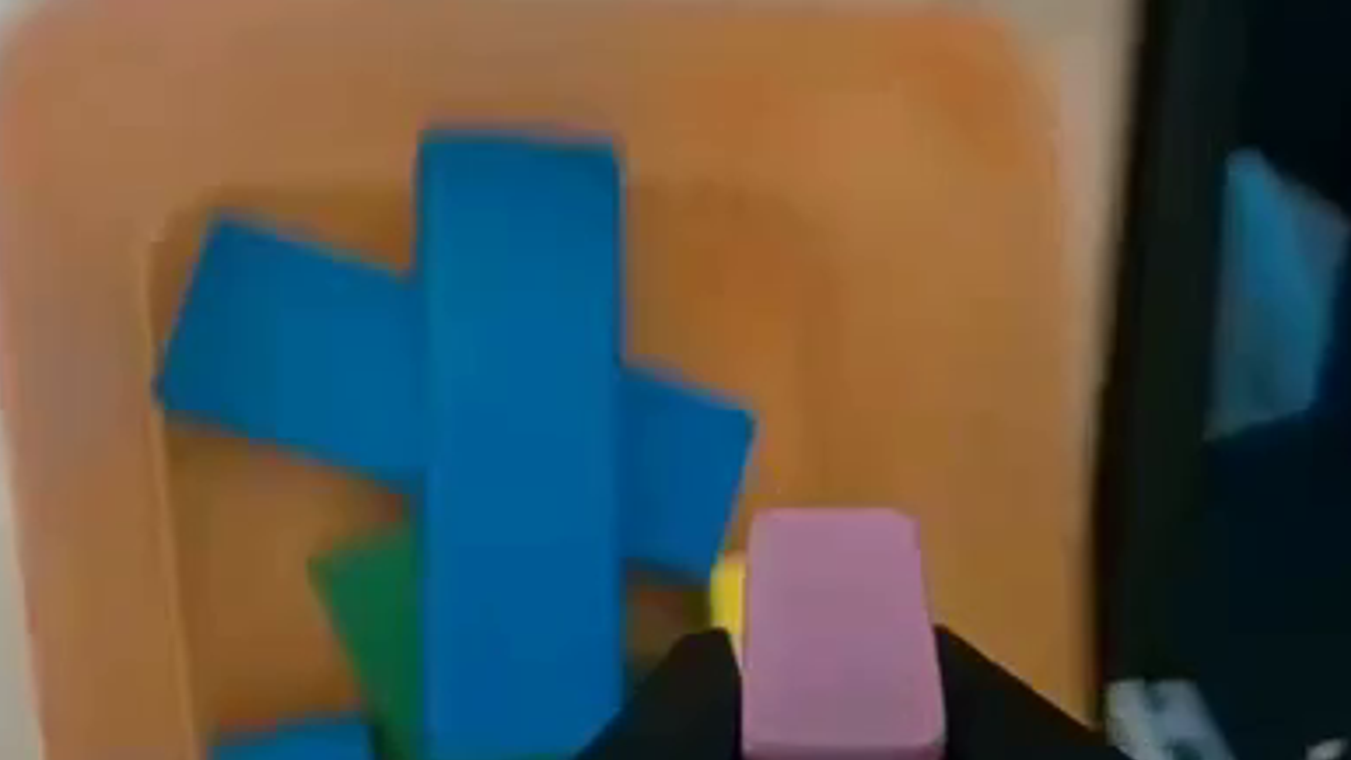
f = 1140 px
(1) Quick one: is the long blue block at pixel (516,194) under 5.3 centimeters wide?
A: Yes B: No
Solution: A
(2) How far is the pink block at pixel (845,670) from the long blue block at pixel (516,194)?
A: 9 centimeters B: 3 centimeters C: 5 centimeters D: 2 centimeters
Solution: A
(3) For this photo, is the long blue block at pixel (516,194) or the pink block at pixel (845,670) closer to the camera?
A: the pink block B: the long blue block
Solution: A
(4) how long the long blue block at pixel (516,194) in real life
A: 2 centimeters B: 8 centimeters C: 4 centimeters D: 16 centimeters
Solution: B
